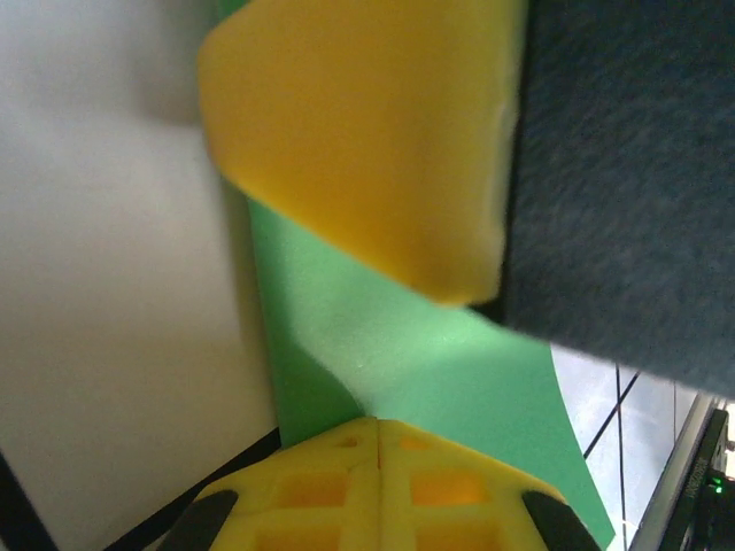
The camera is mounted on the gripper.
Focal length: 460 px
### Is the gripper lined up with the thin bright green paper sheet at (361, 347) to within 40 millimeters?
yes

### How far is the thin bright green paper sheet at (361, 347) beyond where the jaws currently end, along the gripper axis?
The thin bright green paper sheet at (361, 347) is 0.5 centimeters ahead.

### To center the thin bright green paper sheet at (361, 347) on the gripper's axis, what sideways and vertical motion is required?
The alignment correction needed for the thin bright green paper sheet at (361, 347) in the gripper's own frame is 0.2 centimeters to the left and 2.0 centimeters up.

